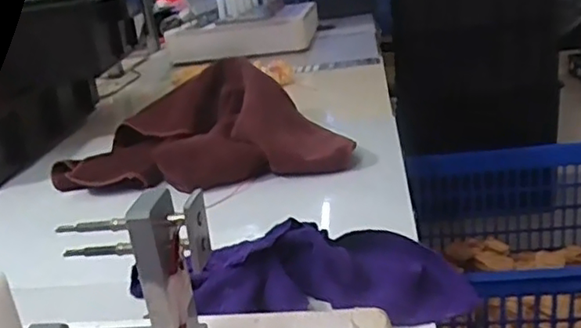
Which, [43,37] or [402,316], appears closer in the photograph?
[402,316]

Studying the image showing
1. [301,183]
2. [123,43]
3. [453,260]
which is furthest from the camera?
[453,260]

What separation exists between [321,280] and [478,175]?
128.3 centimetres

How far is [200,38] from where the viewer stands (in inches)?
53.83

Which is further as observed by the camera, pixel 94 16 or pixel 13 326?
pixel 94 16

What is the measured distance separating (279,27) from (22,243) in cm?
87.8

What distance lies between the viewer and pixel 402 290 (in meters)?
0.420

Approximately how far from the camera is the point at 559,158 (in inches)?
63.09

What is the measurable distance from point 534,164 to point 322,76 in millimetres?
759

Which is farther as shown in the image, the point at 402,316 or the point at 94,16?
the point at 94,16

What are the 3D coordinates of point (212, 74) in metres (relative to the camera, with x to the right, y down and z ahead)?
(-0.098, -0.113, 0.771)

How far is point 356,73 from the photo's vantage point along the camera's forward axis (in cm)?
114.3

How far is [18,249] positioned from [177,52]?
874 mm

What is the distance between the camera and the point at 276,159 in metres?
0.671

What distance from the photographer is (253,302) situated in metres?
0.410

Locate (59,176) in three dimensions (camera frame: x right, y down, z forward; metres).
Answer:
(-0.271, 0.015, 0.717)

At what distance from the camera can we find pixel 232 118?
0.767 m

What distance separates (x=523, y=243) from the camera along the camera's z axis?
5.548ft

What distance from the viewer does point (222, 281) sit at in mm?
414

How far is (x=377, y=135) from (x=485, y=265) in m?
0.974

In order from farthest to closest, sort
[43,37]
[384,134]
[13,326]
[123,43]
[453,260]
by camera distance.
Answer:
[453,260] > [123,43] > [43,37] > [384,134] > [13,326]

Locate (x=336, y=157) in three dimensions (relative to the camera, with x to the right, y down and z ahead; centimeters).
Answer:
(5.0, -0.7, 66.8)

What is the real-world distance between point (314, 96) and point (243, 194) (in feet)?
1.491
